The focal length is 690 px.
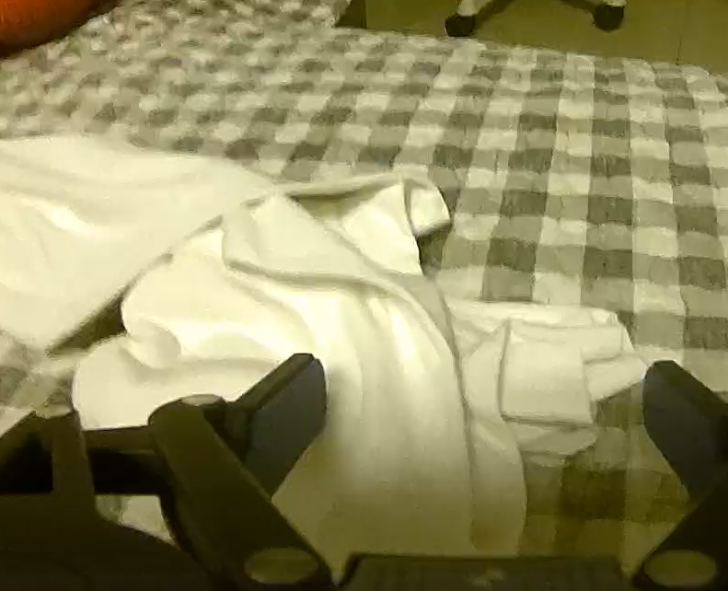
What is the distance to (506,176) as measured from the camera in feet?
0.870

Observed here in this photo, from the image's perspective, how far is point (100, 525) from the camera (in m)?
0.068

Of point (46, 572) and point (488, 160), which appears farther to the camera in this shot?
point (488, 160)

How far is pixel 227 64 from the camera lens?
381mm

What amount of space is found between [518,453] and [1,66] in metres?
0.493

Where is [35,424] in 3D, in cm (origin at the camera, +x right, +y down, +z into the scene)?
(-4.8, 2.0, 9.1)

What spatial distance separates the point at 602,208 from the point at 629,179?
0.073ft

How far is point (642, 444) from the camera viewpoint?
171mm

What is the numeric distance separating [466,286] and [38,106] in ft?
0.934

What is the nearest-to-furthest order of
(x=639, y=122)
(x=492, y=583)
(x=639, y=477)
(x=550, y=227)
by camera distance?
(x=492, y=583), (x=639, y=477), (x=550, y=227), (x=639, y=122)

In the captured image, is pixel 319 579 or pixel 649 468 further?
pixel 649 468

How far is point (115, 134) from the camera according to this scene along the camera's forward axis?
33.3 cm

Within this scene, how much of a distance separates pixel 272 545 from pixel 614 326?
15.3 centimetres

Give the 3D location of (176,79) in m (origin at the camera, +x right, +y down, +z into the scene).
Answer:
(-0.111, -0.120, 0.371)

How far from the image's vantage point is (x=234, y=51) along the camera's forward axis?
0.398 meters

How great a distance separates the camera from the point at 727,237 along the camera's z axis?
0.224 m

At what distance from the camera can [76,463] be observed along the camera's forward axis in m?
0.082

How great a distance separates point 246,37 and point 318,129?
0.488ft

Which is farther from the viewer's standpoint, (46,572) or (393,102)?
(393,102)

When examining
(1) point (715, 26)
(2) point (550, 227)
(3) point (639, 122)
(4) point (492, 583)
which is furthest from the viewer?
(1) point (715, 26)

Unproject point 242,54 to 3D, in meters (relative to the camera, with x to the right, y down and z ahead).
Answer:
(-0.077, -0.143, 0.394)

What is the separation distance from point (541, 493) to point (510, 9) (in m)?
1.384

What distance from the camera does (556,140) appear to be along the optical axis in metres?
0.277
